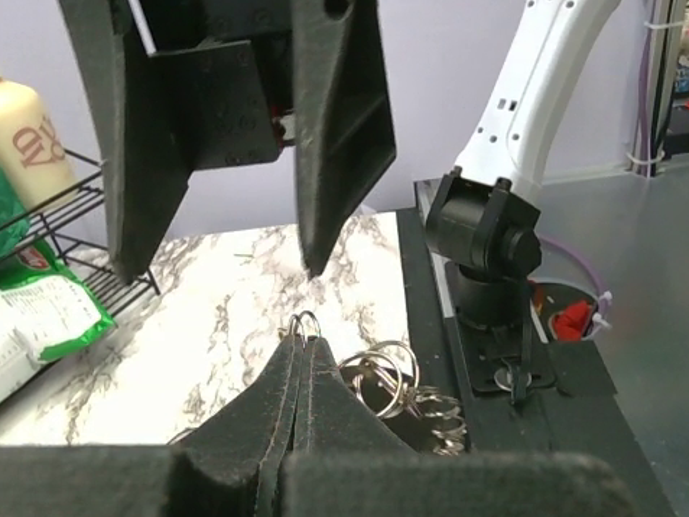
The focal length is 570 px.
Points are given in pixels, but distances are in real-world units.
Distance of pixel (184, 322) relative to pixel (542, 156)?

I get 40.8 cm.

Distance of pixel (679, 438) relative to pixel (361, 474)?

I get 47.2 cm.

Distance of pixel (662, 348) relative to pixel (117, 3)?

I get 49.3 cm.

